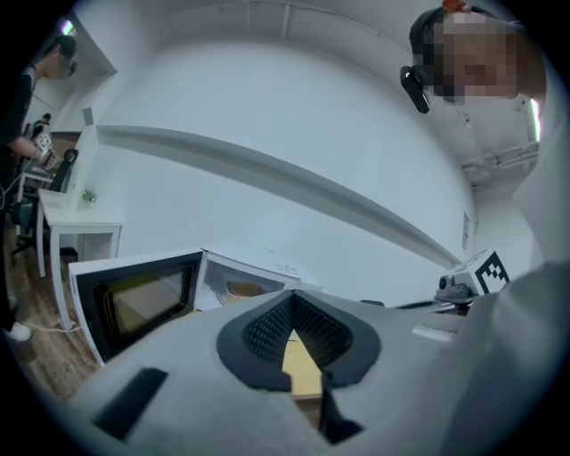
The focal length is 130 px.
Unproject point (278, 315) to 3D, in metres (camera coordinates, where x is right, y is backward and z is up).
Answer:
(-0.006, -0.082, -0.061)

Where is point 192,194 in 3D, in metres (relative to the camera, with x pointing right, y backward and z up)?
(-0.622, -0.772, 0.213)

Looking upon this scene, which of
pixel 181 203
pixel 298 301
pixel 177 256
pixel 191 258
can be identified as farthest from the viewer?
pixel 181 203

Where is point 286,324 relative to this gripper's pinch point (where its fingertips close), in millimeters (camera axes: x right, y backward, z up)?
(-8, 21, -21)

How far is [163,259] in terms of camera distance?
0.807ft

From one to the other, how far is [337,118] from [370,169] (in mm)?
430

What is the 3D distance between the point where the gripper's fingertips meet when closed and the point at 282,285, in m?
0.374

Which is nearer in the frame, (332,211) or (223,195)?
(223,195)

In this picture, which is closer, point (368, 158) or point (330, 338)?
point (330, 338)

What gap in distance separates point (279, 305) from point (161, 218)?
3.550ft

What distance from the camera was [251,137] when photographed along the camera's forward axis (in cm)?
67.6

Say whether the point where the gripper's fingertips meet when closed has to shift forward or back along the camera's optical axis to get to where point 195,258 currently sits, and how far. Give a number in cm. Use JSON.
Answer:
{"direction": "forward", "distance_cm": 26.3}

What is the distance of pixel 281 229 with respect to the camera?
85.1cm

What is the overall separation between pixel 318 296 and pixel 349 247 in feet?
3.051

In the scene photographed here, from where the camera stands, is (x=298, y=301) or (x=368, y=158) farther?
(x=368, y=158)

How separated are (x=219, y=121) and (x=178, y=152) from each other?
41.0cm

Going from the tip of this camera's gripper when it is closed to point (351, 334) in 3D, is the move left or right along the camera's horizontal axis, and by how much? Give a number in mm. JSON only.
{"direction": "right", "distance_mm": 21}

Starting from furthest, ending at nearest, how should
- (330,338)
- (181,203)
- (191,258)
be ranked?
(181,203), (191,258), (330,338)

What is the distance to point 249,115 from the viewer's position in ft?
2.217

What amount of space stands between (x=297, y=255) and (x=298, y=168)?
53.6 centimetres

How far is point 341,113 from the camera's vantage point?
0.759 metres

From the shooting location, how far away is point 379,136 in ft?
2.631

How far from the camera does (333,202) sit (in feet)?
2.966

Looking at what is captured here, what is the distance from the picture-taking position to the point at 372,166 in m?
0.783

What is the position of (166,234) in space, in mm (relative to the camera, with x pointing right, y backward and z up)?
(-815, -736, -54)

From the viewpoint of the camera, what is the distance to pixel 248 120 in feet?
2.212

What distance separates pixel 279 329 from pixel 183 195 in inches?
39.79
